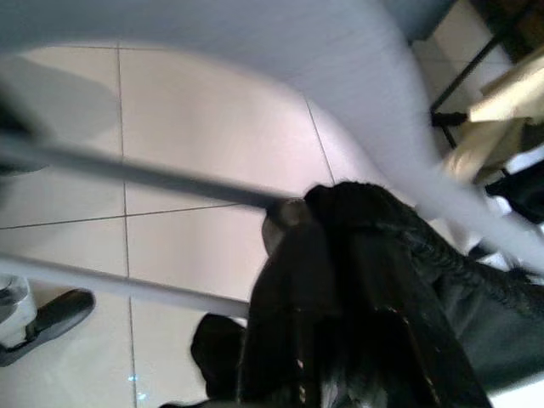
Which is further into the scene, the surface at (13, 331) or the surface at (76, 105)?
surface at (76, 105)
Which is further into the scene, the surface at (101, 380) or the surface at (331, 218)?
surface at (101, 380)
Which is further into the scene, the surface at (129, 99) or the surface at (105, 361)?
surface at (129, 99)
